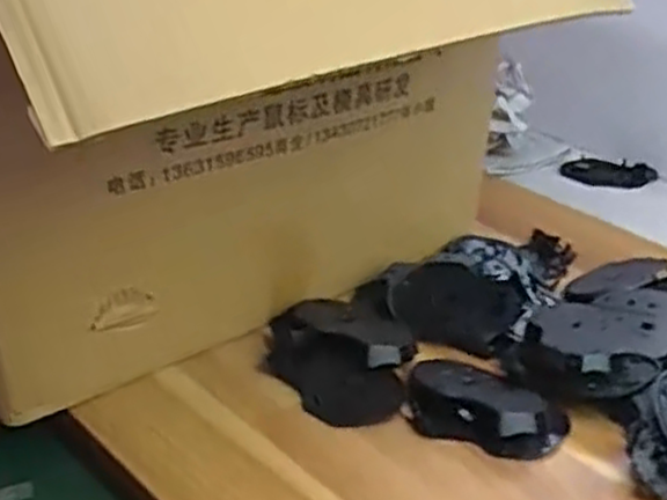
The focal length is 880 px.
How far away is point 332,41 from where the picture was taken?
0.491 m

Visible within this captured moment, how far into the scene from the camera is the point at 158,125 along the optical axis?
1.918 feet

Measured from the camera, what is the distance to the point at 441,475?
62.5 cm

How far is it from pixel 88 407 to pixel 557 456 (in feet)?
1.142

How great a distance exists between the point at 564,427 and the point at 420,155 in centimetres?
27.4

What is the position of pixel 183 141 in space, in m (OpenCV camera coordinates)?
(-0.104, -0.075, 0.608)

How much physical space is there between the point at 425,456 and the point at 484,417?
5.5 centimetres

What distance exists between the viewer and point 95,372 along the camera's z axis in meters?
0.649

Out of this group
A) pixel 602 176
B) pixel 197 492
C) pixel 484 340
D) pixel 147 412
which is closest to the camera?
pixel 197 492

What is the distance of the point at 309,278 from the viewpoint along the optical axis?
2.484 ft

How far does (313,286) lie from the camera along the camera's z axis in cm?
76.6

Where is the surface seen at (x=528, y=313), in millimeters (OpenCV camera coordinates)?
(165, 54, 742)

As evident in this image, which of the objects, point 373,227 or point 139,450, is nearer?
point 139,450

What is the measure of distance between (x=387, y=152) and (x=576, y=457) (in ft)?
0.970

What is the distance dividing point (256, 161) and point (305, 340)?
149 mm

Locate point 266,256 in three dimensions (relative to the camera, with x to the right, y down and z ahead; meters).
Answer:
(-0.053, 0.005, 0.702)

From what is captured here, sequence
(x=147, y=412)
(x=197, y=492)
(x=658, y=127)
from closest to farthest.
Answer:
1. (x=197, y=492)
2. (x=147, y=412)
3. (x=658, y=127)

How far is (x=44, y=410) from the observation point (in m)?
0.634

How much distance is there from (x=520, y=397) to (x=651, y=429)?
9.5cm

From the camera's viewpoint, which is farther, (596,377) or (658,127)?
(658,127)

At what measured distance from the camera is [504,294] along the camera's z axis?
0.749 meters

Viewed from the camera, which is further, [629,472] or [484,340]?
[484,340]

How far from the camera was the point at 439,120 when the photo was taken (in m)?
0.795
